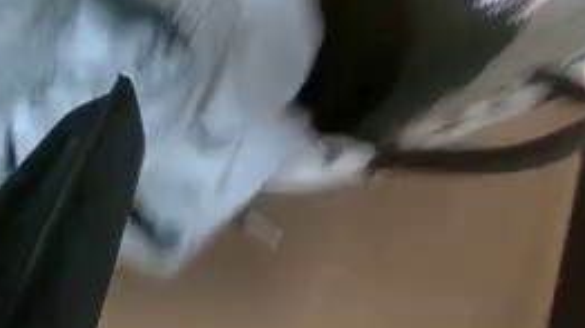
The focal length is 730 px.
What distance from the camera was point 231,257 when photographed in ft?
2.467

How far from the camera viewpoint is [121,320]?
0.710m

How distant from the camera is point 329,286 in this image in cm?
79.4

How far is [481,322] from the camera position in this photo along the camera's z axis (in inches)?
34.20

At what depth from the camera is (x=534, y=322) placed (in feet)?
2.962

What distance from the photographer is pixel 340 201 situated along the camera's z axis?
2.636 feet

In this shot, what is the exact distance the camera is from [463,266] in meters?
0.864

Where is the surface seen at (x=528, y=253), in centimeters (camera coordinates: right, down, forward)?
(30.1, 11.4, 90.4)

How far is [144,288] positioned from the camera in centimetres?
71.9

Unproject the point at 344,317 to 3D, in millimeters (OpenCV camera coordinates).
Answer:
(59, 169, 798)

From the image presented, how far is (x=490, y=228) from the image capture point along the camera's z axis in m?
0.885
